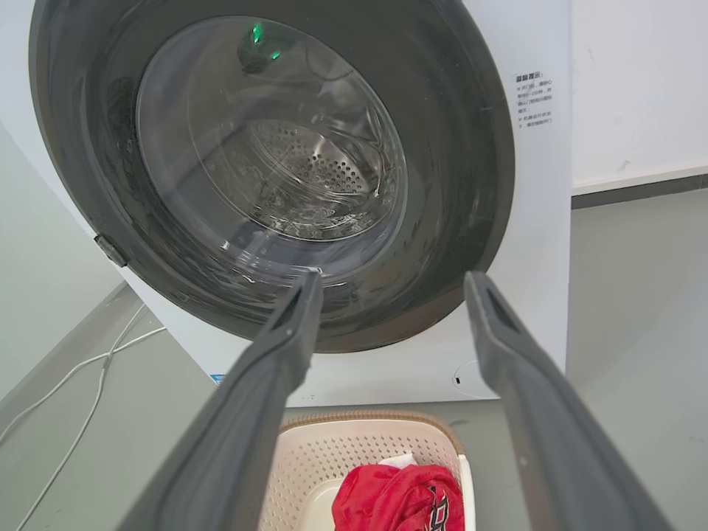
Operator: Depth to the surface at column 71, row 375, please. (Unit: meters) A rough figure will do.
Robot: 1.18 m
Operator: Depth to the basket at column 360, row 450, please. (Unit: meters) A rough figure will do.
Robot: 0.56 m
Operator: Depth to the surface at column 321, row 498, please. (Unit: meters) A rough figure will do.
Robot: 0.59 m
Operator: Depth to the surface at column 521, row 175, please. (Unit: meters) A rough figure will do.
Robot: 0.35 m
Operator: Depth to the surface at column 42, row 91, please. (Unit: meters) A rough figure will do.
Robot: 0.38 m
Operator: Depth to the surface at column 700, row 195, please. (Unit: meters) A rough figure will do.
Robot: 0.83 m
